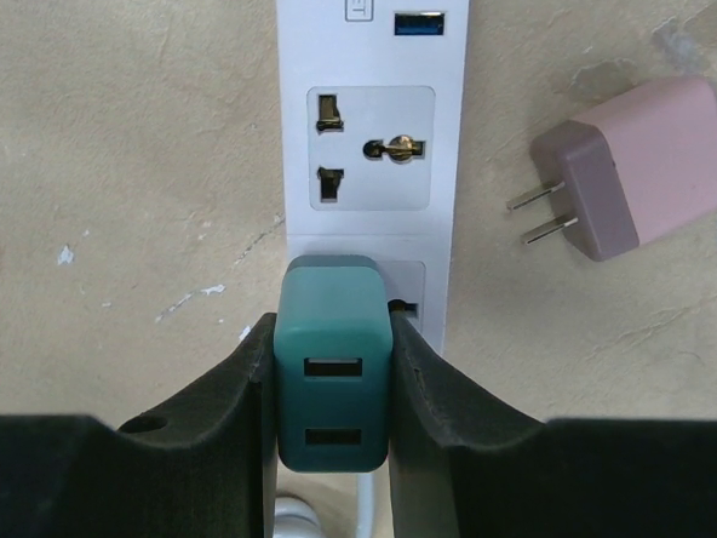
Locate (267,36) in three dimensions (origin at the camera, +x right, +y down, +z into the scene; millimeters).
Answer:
(-25, -63, 143)

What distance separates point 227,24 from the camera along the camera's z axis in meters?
0.141

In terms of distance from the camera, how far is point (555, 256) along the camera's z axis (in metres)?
0.174

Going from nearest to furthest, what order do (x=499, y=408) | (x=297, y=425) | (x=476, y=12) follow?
1. (x=499, y=408)
2. (x=297, y=425)
3. (x=476, y=12)

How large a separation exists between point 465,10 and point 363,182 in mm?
45

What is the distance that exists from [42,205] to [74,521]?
0.155 m

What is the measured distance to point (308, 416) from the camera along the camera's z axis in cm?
11.4

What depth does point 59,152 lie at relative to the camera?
153mm

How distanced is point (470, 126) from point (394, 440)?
0.320 ft

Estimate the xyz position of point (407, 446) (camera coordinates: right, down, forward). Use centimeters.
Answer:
(0.8, 2.8, 8.3)

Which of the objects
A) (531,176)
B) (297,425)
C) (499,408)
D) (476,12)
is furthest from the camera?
(531,176)

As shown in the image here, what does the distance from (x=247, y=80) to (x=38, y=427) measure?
0.130 metres

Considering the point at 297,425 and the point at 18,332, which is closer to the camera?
the point at 297,425

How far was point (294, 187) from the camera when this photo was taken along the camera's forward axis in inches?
5.21

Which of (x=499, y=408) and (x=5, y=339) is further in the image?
(x=5, y=339)

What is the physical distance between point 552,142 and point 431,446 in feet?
0.376

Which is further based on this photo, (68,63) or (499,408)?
(68,63)

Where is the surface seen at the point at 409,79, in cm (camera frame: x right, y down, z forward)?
(1.2, -4.4, 12.3)

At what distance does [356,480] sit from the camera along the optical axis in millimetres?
213

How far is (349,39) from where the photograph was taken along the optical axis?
0.119 m

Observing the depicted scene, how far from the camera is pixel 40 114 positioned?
5.85 inches

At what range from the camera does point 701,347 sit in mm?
191

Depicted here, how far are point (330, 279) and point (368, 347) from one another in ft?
0.076
